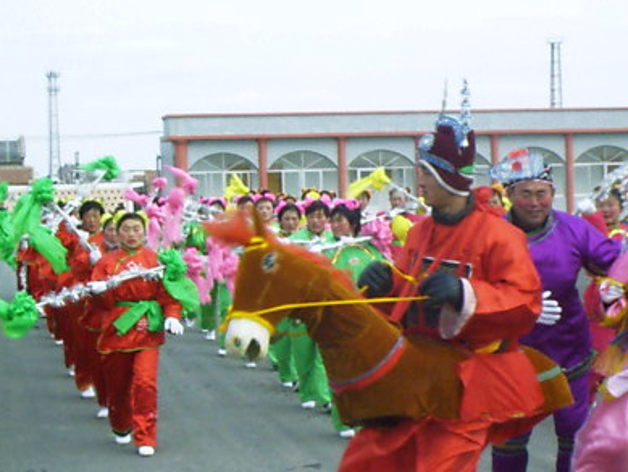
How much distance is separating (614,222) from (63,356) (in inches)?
312

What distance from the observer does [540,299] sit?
5402 mm

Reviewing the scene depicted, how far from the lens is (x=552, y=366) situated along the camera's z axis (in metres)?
5.84

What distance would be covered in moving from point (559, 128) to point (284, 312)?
48797 mm

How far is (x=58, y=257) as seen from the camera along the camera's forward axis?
11.3 meters

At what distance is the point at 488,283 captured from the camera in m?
5.34

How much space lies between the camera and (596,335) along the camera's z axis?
8.32 metres

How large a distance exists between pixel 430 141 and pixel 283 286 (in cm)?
96

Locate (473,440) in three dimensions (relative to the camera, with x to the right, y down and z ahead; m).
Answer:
(0.65, 0.83, 5.33)

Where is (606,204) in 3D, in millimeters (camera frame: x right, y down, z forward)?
(2113, -228, 9523)

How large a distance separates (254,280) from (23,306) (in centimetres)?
480

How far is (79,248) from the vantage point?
501 inches

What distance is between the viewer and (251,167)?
5155cm

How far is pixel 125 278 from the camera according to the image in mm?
9427

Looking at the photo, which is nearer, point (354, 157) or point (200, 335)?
point (200, 335)

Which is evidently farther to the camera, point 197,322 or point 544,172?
point 197,322

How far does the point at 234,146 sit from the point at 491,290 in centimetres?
4630

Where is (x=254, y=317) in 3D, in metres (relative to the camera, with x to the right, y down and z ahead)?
(-0.23, 0.32, 5.19)

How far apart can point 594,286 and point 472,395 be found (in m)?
2.26

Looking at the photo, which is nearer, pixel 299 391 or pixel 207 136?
pixel 299 391

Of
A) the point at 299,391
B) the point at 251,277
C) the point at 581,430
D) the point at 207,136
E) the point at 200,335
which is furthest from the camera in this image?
the point at 207,136

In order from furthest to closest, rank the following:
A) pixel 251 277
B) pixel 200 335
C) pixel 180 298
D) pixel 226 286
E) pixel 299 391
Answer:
pixel 200 335, pixel 226 286, pixel 299 391, pixel 180 298, pixel 251 277

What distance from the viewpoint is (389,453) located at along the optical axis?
17.5 feet
